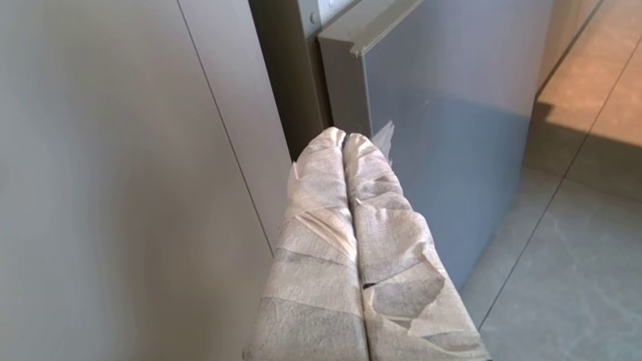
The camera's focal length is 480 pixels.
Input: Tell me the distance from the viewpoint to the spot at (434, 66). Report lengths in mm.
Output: It's about 538 millimeters away.
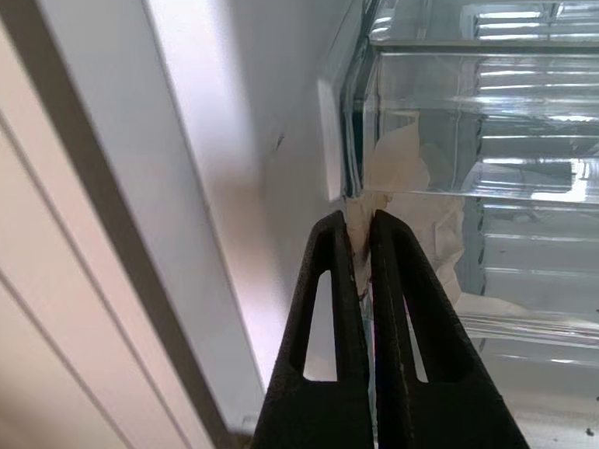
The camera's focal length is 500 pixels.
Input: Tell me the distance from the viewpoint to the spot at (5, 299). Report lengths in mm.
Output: It's about 258 millimeters away.
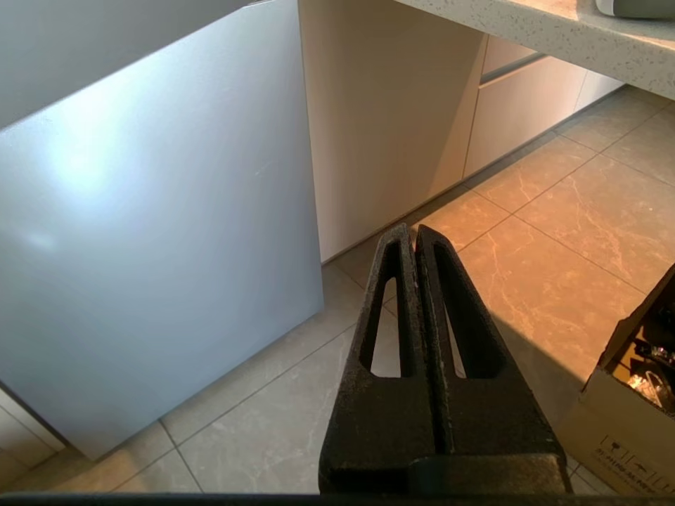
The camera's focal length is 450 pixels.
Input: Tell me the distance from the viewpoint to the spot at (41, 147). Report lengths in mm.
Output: It's about 587 millimeters away.
